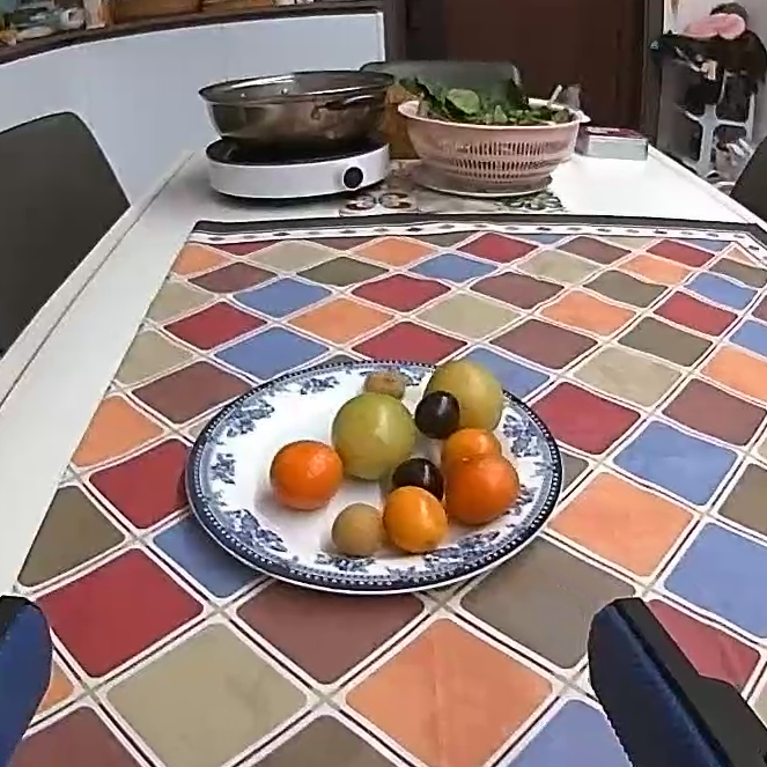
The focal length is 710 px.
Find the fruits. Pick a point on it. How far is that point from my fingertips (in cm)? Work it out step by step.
Where the fingertips would meet: at (318, 595), depth: about 13.1 cm
Fruits: at (374, 439), depth: about 39.1 cm
Forward = object depth - fingertip depth = 39.1 - 13.1 = 26.0 cm
Right of the fingertips: about 3.0 cm
Down from the fingertips: about -1.9 cm
Distance = sqrt(forward^2 + right^2 + down^2) = sqrt(26.0^2 + 3.0^2 + (-1.9)^2) = 26.2 cm
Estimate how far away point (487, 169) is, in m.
0.834
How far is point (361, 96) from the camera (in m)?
0.796
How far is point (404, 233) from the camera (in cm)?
77.6
